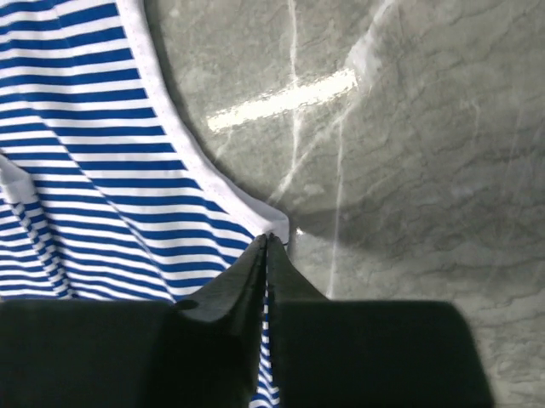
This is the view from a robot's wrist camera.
the striped cloth at (117, 212) offset from fingertips along pointing direction: 1.5 inches
the striped cloth at (117, 212) L-R distance from jaws: 3.5 inches to the left
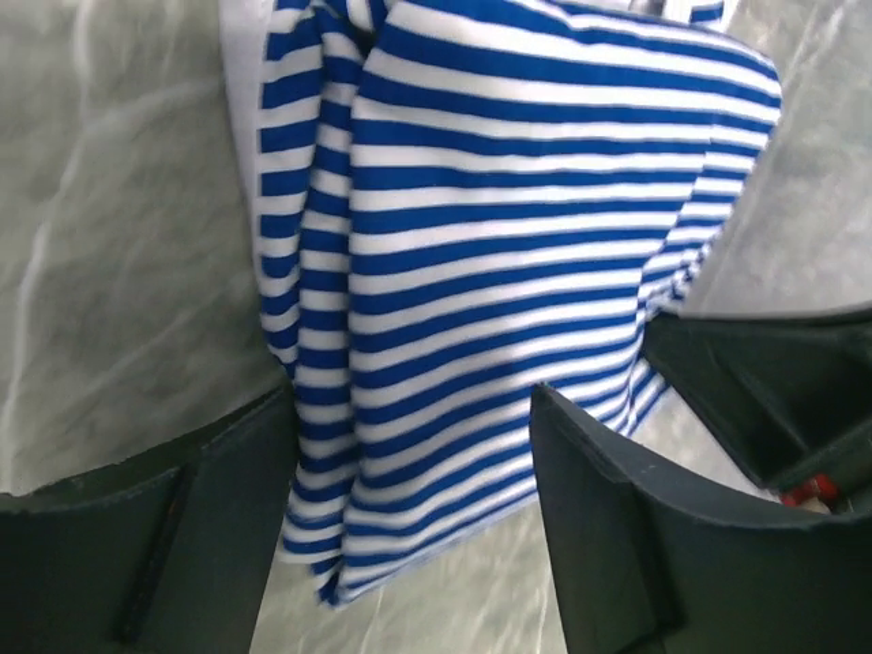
the striped cloth at (500, 180) offset from fingertips along pointing direction: 1.3 inches
the striped cloth at (500, 180) L-R distance from jaws: 0.9 inches to the right
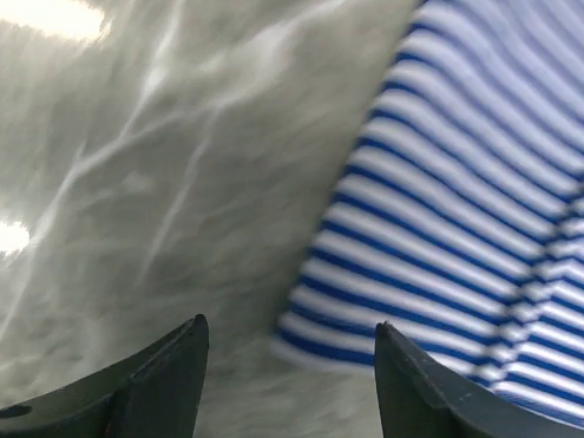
the striped cloth at (526, 111) offset from fingertips along pointing direction: 3.3 inches
the striped cloth at (526, 111) L-R distance from jaws: 3.5 inches to the right
